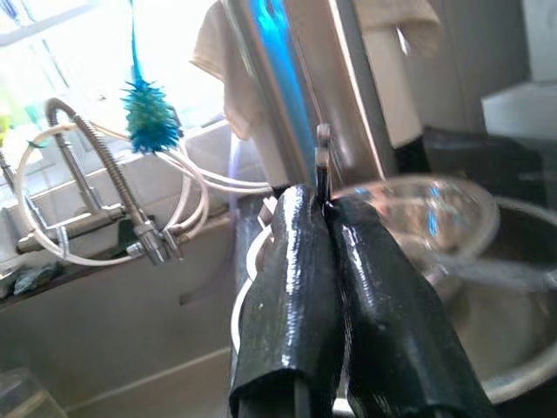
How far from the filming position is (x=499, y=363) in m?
0.143

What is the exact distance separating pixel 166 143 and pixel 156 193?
0.545 feet

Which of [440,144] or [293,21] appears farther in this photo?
[440,144]

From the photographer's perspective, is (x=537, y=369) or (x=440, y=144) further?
(x=440, y=144)

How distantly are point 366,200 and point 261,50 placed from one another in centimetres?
16.6

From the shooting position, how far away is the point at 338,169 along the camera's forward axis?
330 mm

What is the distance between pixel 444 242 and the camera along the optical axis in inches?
7.90

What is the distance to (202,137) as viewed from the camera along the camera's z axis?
54.8cm

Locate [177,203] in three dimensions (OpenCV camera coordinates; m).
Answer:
(-0.163, 0.004, 0.564)

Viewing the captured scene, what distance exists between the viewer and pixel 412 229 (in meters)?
0.227

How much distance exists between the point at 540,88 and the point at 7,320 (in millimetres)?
814

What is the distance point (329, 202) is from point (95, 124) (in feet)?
1.354

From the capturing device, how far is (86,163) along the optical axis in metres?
0.535

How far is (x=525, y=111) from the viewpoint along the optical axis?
1.407 feet

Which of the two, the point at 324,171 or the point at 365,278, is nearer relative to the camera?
the point at 365,278

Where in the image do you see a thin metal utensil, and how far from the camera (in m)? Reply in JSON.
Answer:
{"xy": [322, 166], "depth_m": 0.098}

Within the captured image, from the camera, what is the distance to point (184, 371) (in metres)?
0.575

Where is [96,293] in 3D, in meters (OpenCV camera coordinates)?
(-0.284, 0.145, 0.539)
